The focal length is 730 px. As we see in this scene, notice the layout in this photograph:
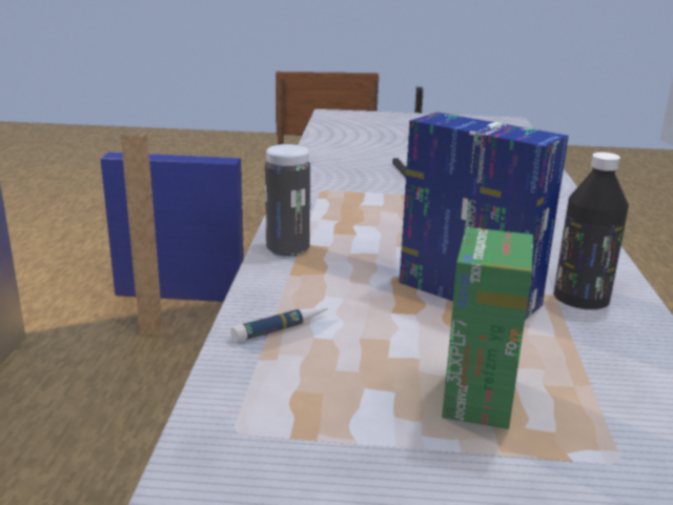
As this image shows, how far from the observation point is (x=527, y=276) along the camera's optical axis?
0.61 meters

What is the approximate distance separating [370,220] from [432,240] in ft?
0.90

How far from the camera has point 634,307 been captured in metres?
0.90

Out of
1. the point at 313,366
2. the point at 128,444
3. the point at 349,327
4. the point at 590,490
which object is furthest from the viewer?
the point at 128,444

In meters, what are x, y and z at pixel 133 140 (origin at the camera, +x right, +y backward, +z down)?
(-0.662, -2.366, -0.364)

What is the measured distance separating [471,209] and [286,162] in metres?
0.26

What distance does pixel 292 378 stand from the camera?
2.419ft

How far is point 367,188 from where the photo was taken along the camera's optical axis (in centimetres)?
130.6

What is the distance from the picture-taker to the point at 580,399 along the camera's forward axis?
71.6 cm

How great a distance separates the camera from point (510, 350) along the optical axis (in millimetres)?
637

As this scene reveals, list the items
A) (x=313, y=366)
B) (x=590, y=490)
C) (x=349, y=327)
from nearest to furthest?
(x=590, y=490) < (x=313, y=366) < (x=349, y=327)

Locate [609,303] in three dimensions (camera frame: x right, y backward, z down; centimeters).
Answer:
(33.9, -90.4, 6.3)

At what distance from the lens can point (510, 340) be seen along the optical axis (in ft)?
2.08

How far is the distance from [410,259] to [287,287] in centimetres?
16.1

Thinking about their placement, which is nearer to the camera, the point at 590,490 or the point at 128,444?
the point at 590,490

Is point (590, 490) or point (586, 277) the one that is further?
point (586, 277)

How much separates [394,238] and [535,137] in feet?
1.10

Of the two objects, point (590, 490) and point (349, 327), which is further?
point (349, 327)

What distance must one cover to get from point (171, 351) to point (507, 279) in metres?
2.10

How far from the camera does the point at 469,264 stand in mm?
616

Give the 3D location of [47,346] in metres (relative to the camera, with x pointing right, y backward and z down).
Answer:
(-1.019, -2.570, 0.332)

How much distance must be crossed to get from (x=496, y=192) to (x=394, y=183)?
528 mm

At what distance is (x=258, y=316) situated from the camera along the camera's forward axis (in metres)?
0.86
